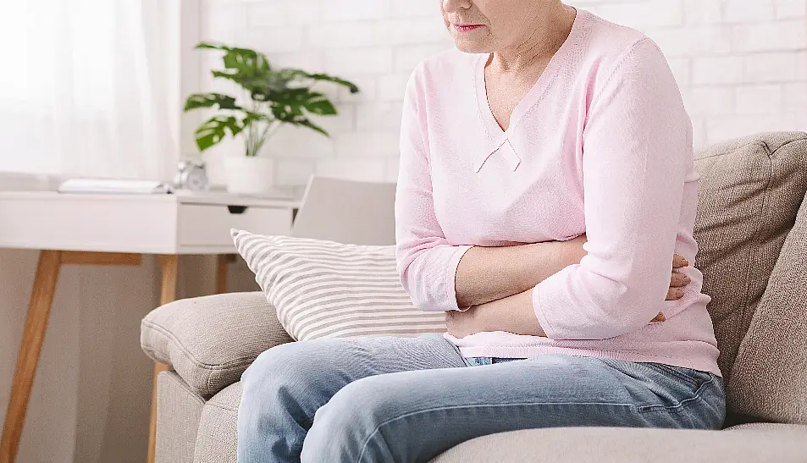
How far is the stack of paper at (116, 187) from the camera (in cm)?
230.7
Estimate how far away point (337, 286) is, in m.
1.65
